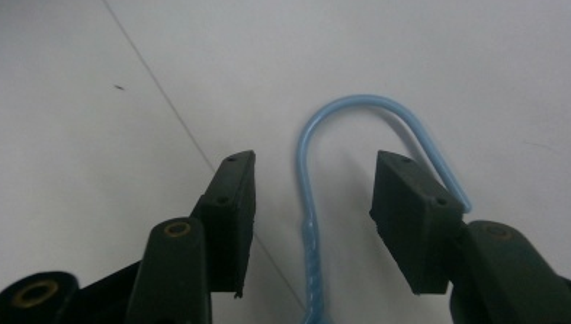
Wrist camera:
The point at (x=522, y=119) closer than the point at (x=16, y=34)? Yes
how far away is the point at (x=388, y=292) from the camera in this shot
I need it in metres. Roughly 0.115 m
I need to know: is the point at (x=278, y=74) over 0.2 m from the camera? No
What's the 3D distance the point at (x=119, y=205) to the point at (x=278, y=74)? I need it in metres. Roughly 0.085 m
